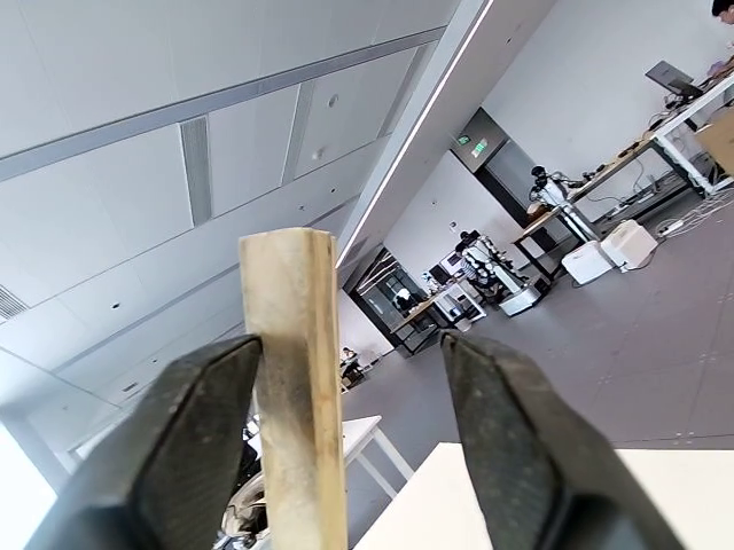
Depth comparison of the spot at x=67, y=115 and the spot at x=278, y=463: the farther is the spot at x=67, y=115.
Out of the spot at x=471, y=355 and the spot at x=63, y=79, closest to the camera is the spot at x=471, y=355.
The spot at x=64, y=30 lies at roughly 131.6 cm from the camera.
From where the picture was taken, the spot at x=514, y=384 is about 6.5 cm away.
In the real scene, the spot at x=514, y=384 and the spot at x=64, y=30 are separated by 203.7 cm, point to point.
